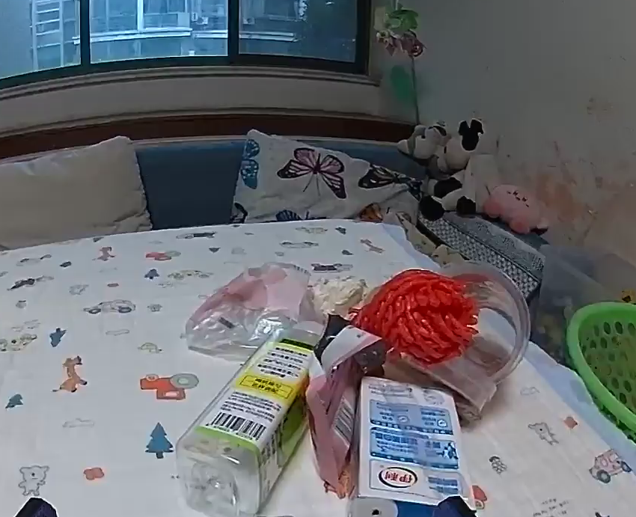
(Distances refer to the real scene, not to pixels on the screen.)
Compute the norm of the vector from pixel (x=457, y=242) to pixel (x=414, y=1).
=> 120 centimetres
For pixel (x=408, y=17) and pixel (x=353, y=470), how much farther from the camera is the first?
=> 125 centimetres
Determine whether pixel (x=381, y=75) is positioned farther from the camera than pixel (x=586, y=337). Yes or no?
=> Yes
What's the 3D distance pixel (x=381, y=75) to pixel (x=586, y=337)?
=> 199 centimetres
How far into the scene is pixel (x=68, y=1), counting from the camera?
=> 170 centimetres
Distance from camera: which is greater, pixel (x=414, y=1) or pixel (x=457, y=242)?
=> Pixel (x=414, y=1)
